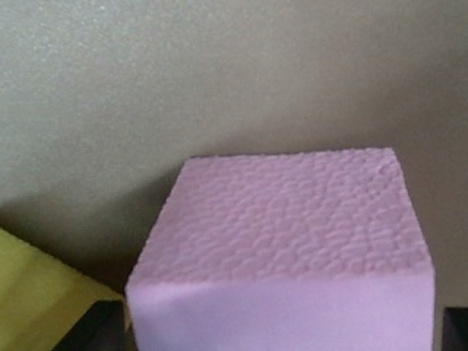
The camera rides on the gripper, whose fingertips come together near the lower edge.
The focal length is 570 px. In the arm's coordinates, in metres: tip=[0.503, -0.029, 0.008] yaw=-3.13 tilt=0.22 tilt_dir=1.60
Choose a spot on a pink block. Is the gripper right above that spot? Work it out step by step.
Pink block: pixel (280, 291)
Going straight down, the gripper lands at: (286, 303)
Gap right in the image ≈ 0.004 m
Gap up in the image ≈ 0.046 m
Image right, in the arm's axes = (cos(yaw), sin(yaw)) = (cos(-3.13), sin(-3.13)) = (-1.000, -0.012)
Image up, in the arm's axes = (-sin(yaw), cos(yaw)) = (0.012, -1.000)
Move = gap right × image right + gap up × image up = 0.004 × (-1.000, -0.012) + 0.046 × (0.012, -1.000) = (-0.003, -0.046) m
New position = tip + move = (0.503, -0.029) + (-0.003, -0.046) = (0.500, -0.075) m
Distance to move = √((-0.003)² + (-0.046)²) = 0.046 m
Lined up (within 0.02 m)? 0.046 ≥ 0.02, so no
